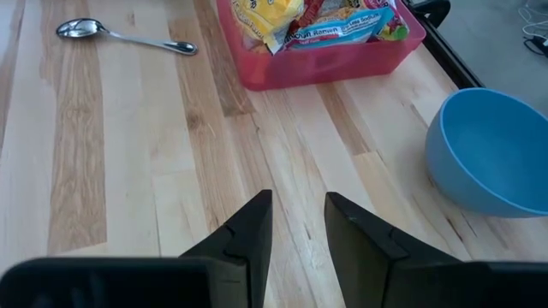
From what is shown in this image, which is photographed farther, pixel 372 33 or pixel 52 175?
pixel 372 33

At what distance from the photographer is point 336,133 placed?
1.137 feet

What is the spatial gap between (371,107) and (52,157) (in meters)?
0.374

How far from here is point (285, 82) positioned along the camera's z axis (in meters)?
0.362

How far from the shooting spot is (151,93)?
335mm

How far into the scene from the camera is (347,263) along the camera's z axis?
0.265ft

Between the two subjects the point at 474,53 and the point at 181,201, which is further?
the point at 474,53

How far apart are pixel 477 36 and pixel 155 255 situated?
270.3 cm

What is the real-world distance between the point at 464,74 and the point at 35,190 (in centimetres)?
55.9

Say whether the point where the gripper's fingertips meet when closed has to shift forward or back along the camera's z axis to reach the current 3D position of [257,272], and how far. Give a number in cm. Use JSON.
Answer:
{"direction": "back", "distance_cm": 4.0}

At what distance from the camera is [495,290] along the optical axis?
0.036 meters

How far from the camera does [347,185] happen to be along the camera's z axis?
0.312 metres

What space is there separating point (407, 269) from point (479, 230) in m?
0.333

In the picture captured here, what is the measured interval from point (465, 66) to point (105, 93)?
1.675ft

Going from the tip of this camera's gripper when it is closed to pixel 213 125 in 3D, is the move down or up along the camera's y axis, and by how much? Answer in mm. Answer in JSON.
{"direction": "up", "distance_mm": 53}

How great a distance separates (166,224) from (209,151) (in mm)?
88

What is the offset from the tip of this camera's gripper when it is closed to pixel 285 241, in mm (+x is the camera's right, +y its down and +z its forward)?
(0, 66, 162)

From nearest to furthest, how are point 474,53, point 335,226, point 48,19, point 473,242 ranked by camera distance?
point 335,226, point 473,242, point 48,19, point 474,53

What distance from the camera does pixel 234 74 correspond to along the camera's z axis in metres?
0.370

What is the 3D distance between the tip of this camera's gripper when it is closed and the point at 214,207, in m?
0.185

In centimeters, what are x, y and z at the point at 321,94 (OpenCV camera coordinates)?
(6.4, -8.1, 37.6)

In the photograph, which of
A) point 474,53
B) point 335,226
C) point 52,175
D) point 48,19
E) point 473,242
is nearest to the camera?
point 335,226

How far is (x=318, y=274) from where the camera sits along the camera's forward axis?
26.0 cm

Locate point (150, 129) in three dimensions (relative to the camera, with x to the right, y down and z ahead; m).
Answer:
(-0.138, -0.028, 0.310)

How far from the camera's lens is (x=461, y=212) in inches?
12.45

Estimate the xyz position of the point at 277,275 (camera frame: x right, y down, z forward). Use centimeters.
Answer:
(0.3, 11.1, 25.4)
